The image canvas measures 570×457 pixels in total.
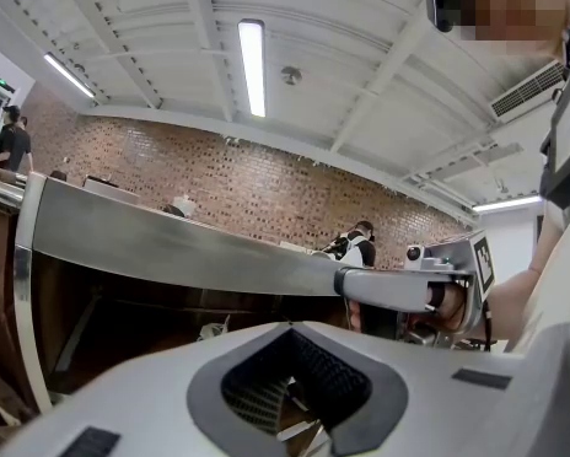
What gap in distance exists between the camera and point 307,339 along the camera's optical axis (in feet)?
0.28

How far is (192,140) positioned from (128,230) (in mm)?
2888

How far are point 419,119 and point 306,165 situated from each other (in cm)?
159.8

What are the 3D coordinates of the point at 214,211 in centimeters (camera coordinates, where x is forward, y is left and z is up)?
(242.4, 96.2, 23.0)

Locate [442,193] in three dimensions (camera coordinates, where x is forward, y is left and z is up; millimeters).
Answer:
(2680, -2748, 622)

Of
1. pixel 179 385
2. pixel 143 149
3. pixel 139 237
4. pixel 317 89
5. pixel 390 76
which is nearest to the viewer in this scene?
pixel 179 385

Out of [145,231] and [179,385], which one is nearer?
[179,385]

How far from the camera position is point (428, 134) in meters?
1.84

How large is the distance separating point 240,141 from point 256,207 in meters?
1.02

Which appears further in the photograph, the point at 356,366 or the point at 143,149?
the point at 143,149

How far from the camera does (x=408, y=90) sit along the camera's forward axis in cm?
141.4

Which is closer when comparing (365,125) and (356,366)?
(356,366)

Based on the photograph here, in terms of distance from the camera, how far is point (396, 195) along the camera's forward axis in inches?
112.27

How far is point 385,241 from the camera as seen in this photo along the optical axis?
2.75 metres

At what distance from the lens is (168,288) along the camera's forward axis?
1.758ft

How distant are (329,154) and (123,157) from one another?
321.3cm

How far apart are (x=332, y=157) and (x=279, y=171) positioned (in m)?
0.85

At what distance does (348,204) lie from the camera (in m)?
2.73

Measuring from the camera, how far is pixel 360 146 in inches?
101.77

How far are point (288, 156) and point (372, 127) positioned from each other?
123.7 centimetres

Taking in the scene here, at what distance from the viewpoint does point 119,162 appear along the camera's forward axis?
219.0 centimetres

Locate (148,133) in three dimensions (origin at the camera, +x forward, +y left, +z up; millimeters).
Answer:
(2312, 2121, 1513)

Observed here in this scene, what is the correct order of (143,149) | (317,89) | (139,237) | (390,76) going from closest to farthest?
(139,237), (390,76), (317,89), (143,149)
